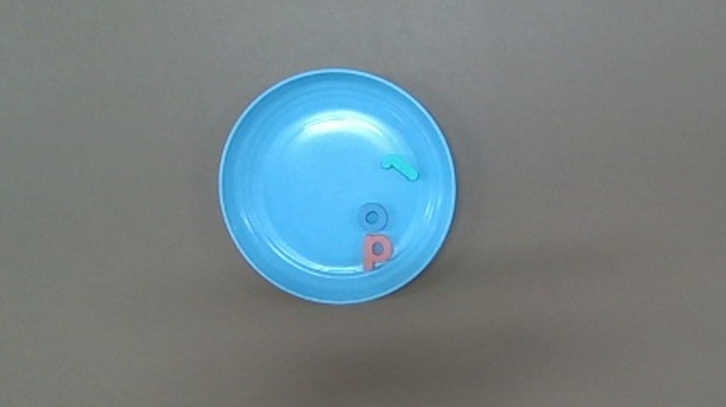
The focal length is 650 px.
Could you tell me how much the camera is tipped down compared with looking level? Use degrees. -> About 83°.
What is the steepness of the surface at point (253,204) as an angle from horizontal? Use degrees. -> About 26°.
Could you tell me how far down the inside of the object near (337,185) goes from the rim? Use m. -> About 0.018 m.
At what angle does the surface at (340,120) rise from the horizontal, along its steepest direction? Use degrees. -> About 2°.
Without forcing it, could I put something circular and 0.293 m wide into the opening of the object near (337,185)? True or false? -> False.
